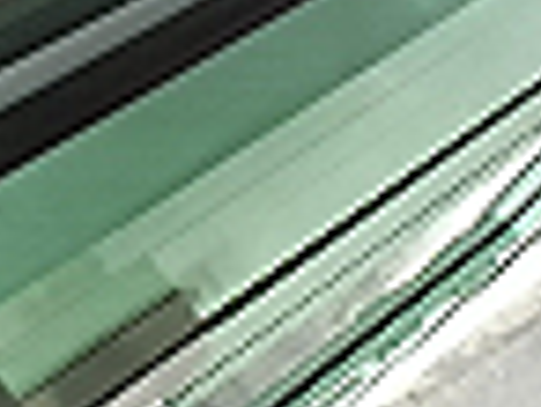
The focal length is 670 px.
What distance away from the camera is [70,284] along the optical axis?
0.154 m

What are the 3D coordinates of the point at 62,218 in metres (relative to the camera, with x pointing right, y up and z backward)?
(-0.046, -0.003, -0.143)

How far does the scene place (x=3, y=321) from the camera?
0.149 metres

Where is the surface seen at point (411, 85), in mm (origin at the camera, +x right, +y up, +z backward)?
(36, 31, -187)

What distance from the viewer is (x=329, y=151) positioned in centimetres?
18.7

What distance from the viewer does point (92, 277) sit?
0.512 feet

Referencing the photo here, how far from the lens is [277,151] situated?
160 mm

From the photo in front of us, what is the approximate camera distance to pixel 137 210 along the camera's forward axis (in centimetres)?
14.5

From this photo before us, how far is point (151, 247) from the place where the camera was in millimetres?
162

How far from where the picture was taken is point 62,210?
0.469 feet

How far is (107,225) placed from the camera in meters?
0.144
